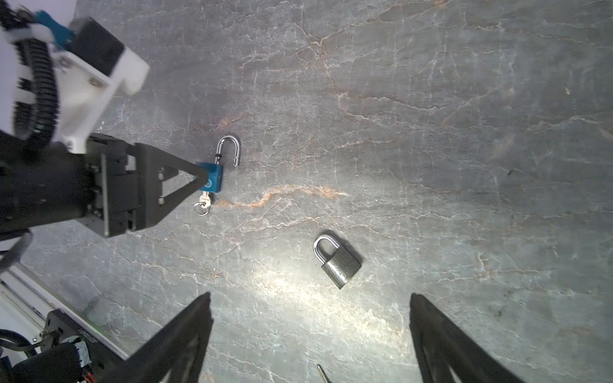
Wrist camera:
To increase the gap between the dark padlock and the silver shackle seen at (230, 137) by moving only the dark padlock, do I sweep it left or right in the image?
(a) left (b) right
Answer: b
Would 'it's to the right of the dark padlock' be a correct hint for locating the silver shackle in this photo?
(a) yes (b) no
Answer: b
